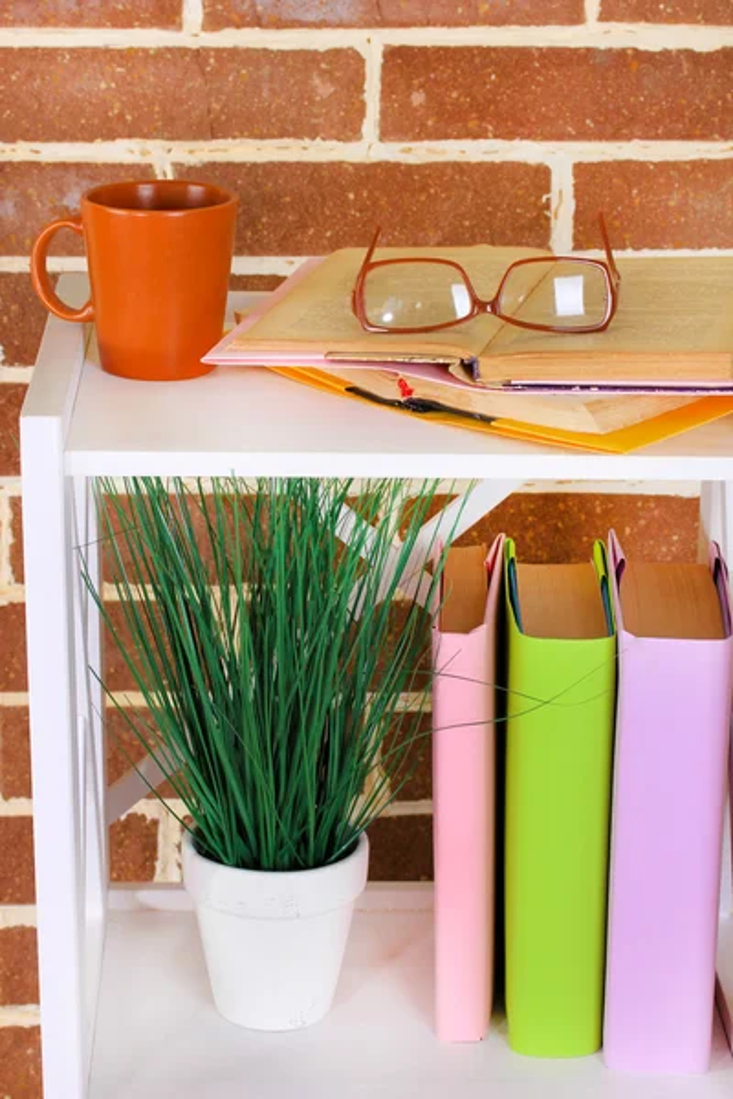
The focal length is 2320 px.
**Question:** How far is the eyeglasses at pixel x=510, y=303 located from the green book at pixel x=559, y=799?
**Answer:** 0.8 feet

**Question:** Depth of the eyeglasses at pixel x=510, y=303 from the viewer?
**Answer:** 3.6 feet

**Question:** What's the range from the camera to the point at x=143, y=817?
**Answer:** 4.6 feet

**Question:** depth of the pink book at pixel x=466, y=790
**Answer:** 3.7 feet

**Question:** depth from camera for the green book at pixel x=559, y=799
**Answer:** 3.7 feet

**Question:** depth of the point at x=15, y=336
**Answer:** 4.3 feet

